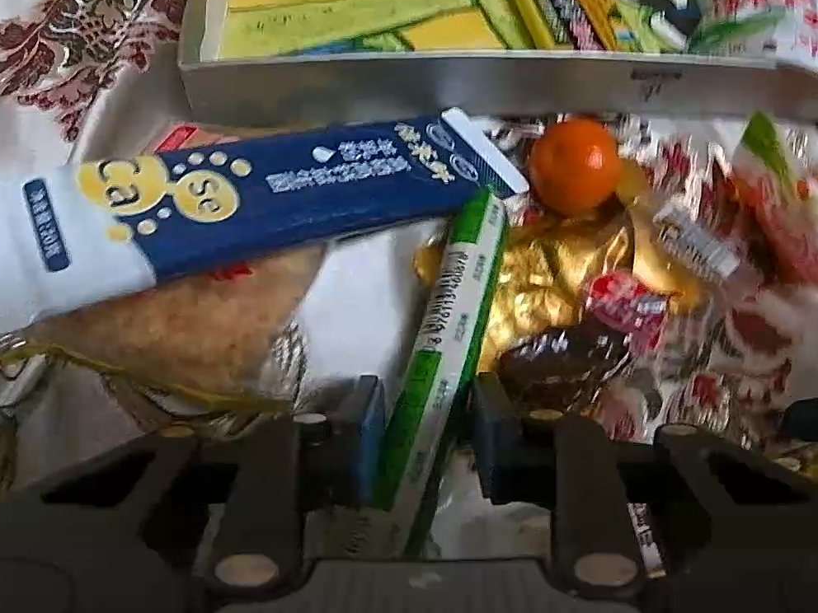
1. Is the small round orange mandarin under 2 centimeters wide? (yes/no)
No
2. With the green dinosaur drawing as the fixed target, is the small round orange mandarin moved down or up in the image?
Up
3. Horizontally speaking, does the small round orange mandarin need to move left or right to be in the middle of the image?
Left
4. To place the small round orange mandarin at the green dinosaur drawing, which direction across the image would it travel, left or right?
Left
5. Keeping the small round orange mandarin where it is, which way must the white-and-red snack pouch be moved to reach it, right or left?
Left
